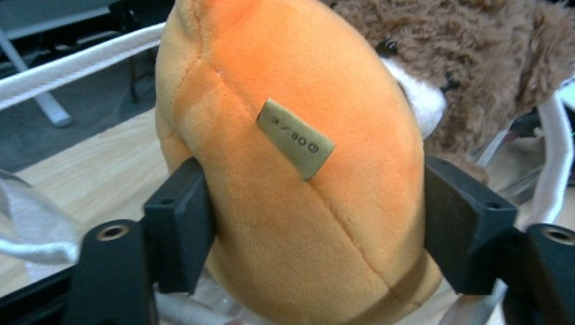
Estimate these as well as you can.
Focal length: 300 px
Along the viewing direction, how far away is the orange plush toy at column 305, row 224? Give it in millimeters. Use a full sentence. The z-distance from the camera to the orange plush toy at column 305, row 224 is 80 millimeters.
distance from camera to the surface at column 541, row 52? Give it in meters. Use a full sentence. The surface at column 541, row 52 is at a depth of 0.157 meters.
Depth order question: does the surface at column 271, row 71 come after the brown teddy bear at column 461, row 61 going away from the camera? No
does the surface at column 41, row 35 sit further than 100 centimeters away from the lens Yes
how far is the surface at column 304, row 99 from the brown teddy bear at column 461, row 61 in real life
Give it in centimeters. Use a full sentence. Between the brown teddy bear at column 461, row 61 and the surface at column 304, row 99, the distance is 11.3 centimeters.
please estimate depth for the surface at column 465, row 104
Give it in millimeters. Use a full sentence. Looking through the camera, the surface at column 465, row 104 is about 157 millimeters away.
